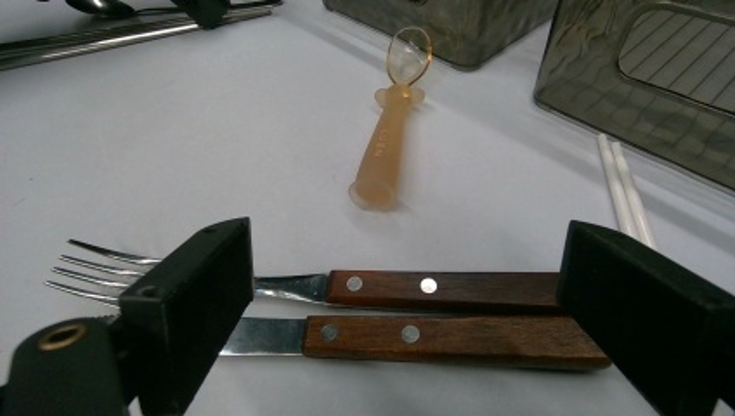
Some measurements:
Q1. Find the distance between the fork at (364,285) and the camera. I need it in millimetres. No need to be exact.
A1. The picture puts the fork at (364,285) at a depth of 137mm.

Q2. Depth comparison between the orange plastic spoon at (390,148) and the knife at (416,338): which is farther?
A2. Between the orange plastic spoon at (390,148) and the knife at (416,338), the object deeper in the scene is the orange plastic spoon.

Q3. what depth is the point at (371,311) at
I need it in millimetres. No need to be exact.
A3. The range from the camera to the point at (371,311) is 138mm.

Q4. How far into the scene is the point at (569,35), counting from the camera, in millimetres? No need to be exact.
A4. The point at (569,35) lies at roughly 170mm from the camera.

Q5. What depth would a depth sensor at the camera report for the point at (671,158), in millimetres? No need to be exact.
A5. From the look of it, the point at (671,158) is 167mm from the camera.

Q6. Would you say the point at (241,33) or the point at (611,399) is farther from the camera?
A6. Seen from the camera, of the point at (241,33) and the point at (611,399) the further one is the point at (241,33).

